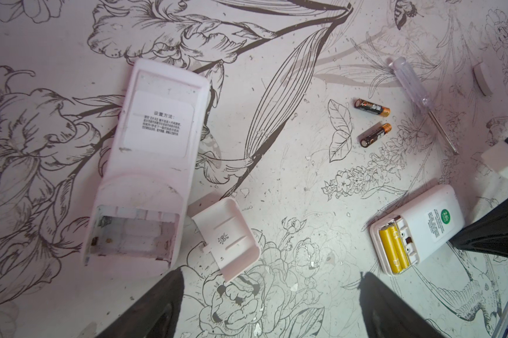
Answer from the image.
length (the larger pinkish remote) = 13.4 cm
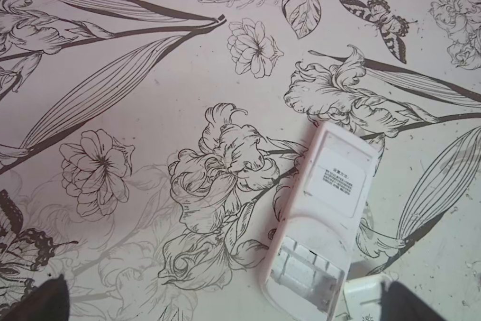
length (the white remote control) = 14.4 cm
